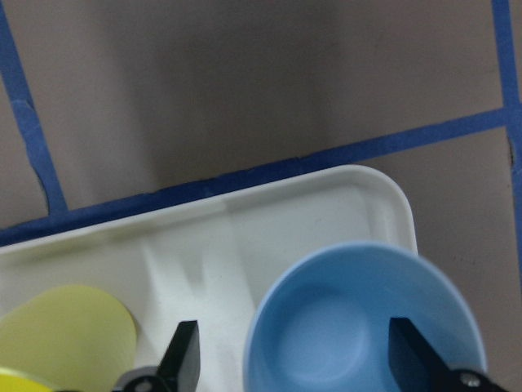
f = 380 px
How far must you still advance to be level with the IKEA cup at pixel 360,327, in m? Answer in a sentence.
I'd say 0.032 m.
From the wrist camera, does the IKEA cup at pixel 360,327 show up left or right of the gripper? Answer in a sentence.
I'm going with right.
